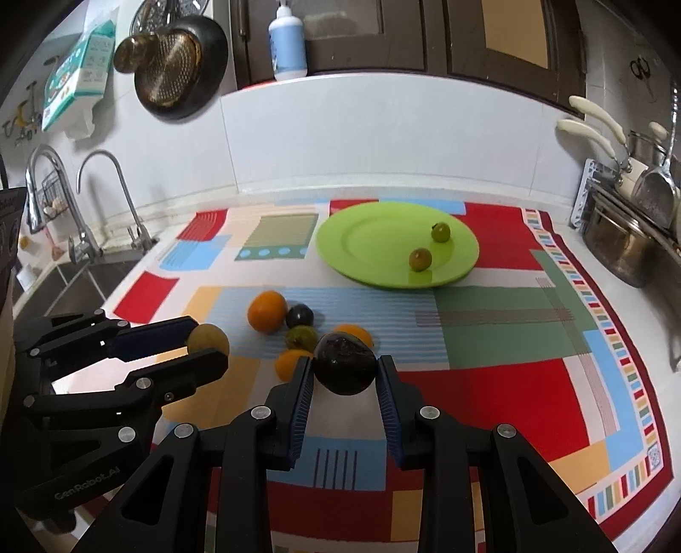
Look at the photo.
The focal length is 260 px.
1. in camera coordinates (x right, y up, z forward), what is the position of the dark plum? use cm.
(-4.0, -2.1, 23.2)
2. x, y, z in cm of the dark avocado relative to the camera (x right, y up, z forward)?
(0.1, -3.2, 10.5)
